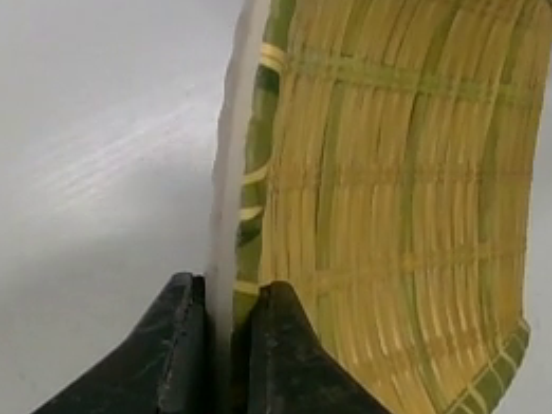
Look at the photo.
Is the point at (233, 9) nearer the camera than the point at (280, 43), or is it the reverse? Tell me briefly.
Closer: the point at (280, 43)
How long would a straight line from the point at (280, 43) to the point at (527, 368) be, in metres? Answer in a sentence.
The distance is about 0.382 meters.
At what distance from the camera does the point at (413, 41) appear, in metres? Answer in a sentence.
Its depth is about 0.210 meters.
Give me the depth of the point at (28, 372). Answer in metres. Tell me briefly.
0.360 meters.
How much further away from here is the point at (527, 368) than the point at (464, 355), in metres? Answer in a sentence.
I'd say 0.219 meters.
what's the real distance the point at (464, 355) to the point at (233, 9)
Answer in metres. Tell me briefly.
Around 0.255 meters, point to point.
